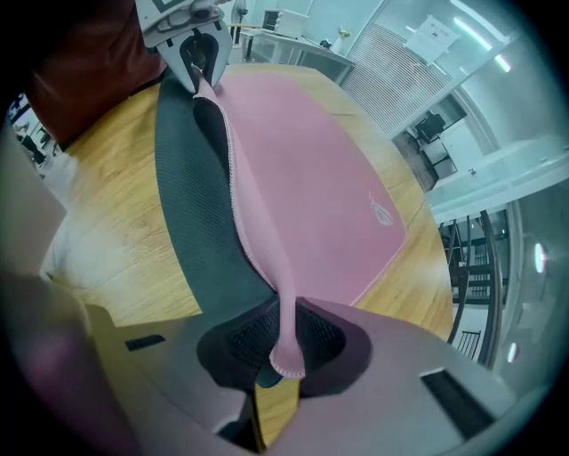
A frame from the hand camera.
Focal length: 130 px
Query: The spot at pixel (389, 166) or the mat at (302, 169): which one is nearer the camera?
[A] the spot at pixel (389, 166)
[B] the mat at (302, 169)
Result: [B] the mat at (302, 169)
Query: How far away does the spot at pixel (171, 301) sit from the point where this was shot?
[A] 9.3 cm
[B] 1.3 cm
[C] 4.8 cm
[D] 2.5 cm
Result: [A] 9.3 cm
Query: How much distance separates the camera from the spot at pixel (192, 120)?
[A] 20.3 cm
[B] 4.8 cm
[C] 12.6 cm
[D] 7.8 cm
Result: [C] 12.6 cm
